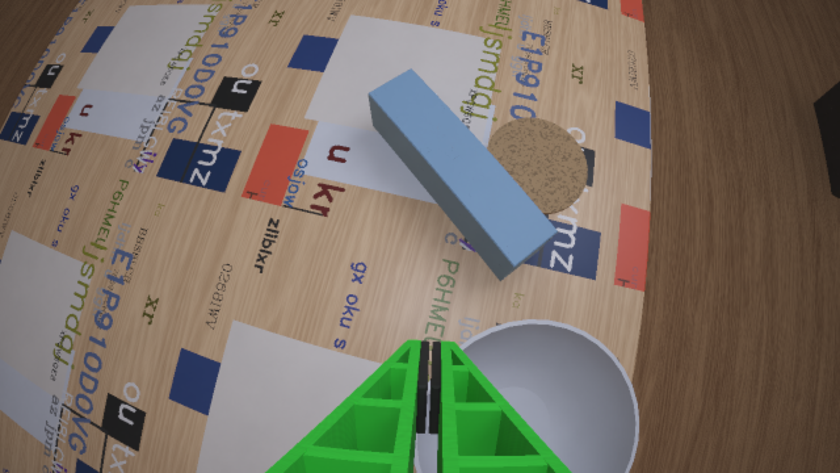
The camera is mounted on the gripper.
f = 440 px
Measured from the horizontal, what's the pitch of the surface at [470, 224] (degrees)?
89°.
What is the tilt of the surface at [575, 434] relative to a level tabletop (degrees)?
42°.
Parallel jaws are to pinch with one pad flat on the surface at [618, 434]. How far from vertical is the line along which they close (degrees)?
74°.
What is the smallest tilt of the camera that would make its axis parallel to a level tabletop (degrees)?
73°.
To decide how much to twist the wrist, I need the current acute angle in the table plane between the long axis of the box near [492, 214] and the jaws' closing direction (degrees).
50°.
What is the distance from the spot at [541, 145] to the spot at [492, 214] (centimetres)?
11 centimeters.
